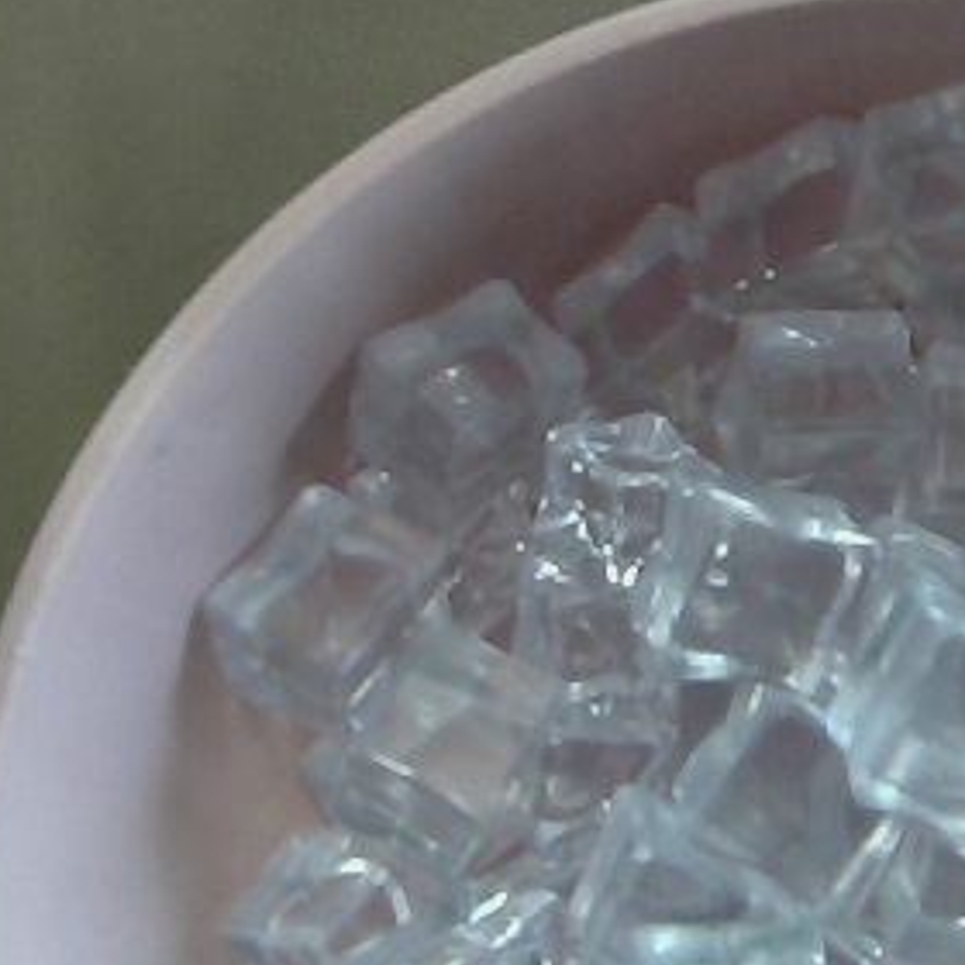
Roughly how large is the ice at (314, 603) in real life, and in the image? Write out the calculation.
Actual size ~ 2.9 cm
Edge pixels: (240, 695), (385, 516)
Size in the image = sqrt((385 - 240)**2 + (695 - 516)**2) = 230 px
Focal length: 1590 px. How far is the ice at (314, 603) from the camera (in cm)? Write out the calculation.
Depth = focal length * actual size / size in the image = 1590 * 2.9 / 230 = 20.0 cm
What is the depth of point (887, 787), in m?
0.19
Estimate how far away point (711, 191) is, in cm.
20.9
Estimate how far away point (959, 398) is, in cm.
20.6
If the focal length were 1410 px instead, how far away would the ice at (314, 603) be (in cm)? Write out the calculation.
Depth = focal length * actual size / size in the image = 1410 * 2.9 / 230 = 17.8 cm
